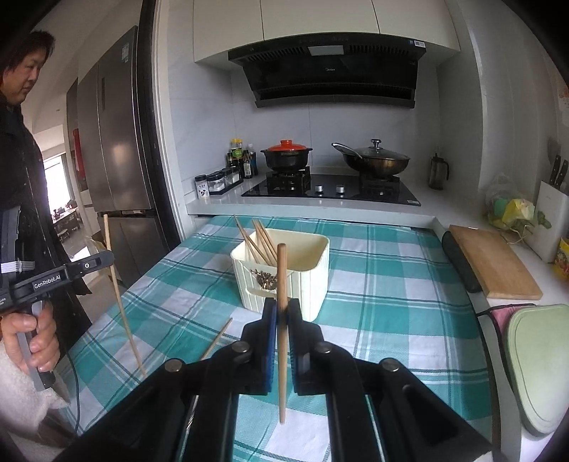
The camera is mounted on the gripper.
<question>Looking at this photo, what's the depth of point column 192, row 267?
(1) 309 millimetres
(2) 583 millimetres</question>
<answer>(2) 583 millimetres</answer>
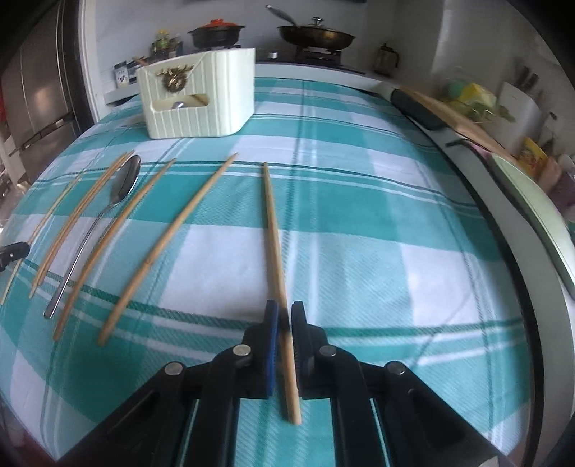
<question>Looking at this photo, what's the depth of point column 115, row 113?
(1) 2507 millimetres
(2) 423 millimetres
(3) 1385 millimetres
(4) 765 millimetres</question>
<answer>(2) 423 millimetres</answer>
